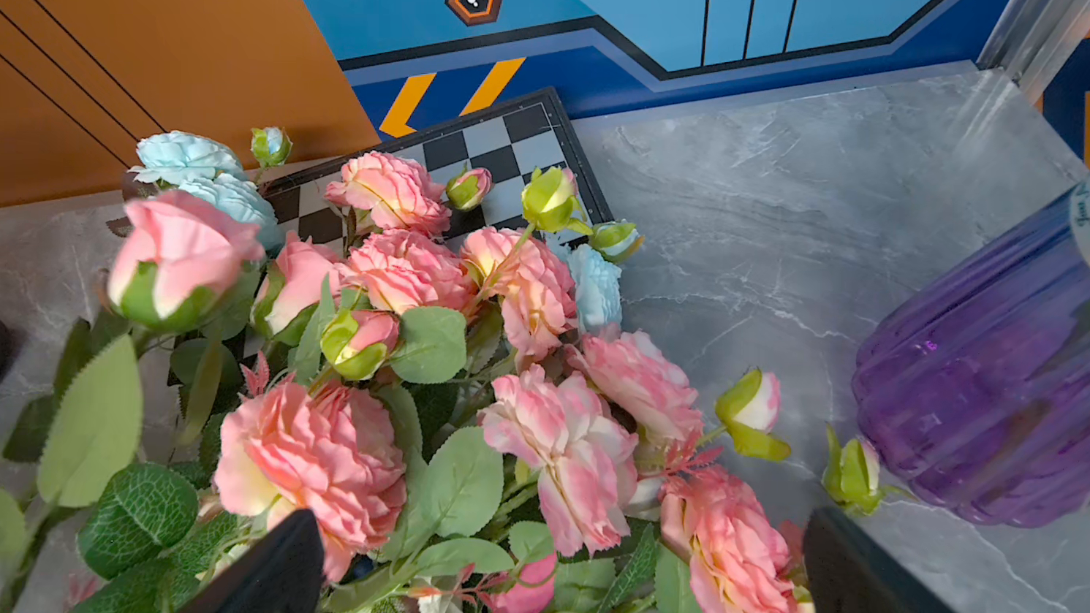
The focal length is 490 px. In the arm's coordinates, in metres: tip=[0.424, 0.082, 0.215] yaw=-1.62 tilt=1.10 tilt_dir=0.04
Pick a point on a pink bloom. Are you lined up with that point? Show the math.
Pink bloom: at (550, 424)
Spot straight below the gripper: (619, 593)
Gap right in the picture ≈ -0.019 m
Gap up in the picture ≈ 0.047 m
Picture right, in the arm's axes = (cos(yaw), sin(yaw)) = (cos(-1.62), sin(-1.62)) = (-0.049, -0.999)
Picture up, in the arm's axes = (-sin(yaw), cos(yaw)) = (0.999, -0.049)
Move = gap right × picture right + gap up × picture up = -0.019 × (-0.049, -0.999) + 0.047 × (0.999, -0.049) = (0.048, 0.017) m
Target = tip + move = (0.424, 0.082) + (0.048, 0.017) = (0.472, 0.099) m
Distance to move = √(0.048² + 0.017²) = 0.051 m
Lined up (within 0.02 m)? 0.051 ≥ 0.02, so no
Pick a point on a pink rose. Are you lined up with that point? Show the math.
Pink rose: at (311, 455)
Spot straight below the gripper: (619, 593)
Gap right in the picture ≈ -0.103 m
Gap up in the picture ≈ 0.034 m
Picture right, in the arm's axes = (cos(yaw), sin(yaw)) = (cos(-1.62), sin(-1.62)) = (-0.049, -0.999)
Picture up, in the arm's axes = (-sin(yaw), cos(yaw)) = (0.999, -0.049)
Move = gap right × picture right + gap up × picture up = -0.103 × (-0.049, -0.999) + 0.034 × (0.999, -0.049) = (0.039, 0.101) m
Target = tip + move = (0.424, 0.082) + (0.039, 0.101) = (0.463, 0.183) m
Distance to move = √(0.039² + 0.101²) = 0.108 m
Lined up (within 0.02 m)? 0.108 ≥ 0.02, so no
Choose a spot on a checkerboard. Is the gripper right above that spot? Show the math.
Checkerboard: at (512, 139)
Spot straight below the gripper: (619, 593)
Gap right in the picture ≈ -0.073 m
Gap up in the picture ≈ 0.295 m
Picture right, in the arm's axes = (cos(yaw), sin(yaw)) = (cos(-1.62), sin(-1.62)) = (-0.049, -0.999)
Picture up, in the arm's axes = (-sin(yaw), cos(yaw)) = (0.999, -0.049)
Move = gap right × picture right + gap up × picture up = -0.073 × (-0.049, -0.999) + 0.295 × (0.999, -0.049) = (0.298, 0.058) m
Target = tip + move = (0.424, 0.082) + (0.298, 0.058) = (0.722, 0.140) m
Distance to move = √(0.298² + 0.058²) = 0.304 m
Lined up (within 0.02 m)? 0.304 ≥ 0.02, so no
